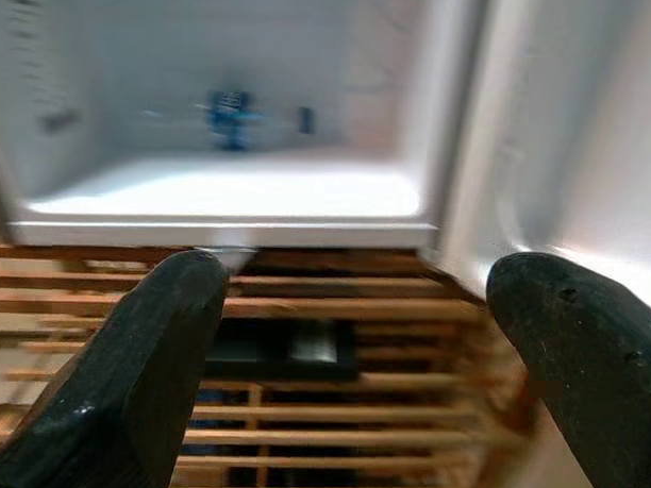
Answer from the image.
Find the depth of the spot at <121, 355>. 6.1 centimeters
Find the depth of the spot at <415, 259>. 39.5 centimeters
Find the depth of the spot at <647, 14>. 19.3 centimeters
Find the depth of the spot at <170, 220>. 38.4 centimeters
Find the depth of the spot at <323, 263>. 40.3 centimeters
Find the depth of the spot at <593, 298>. 7.1 centimeters
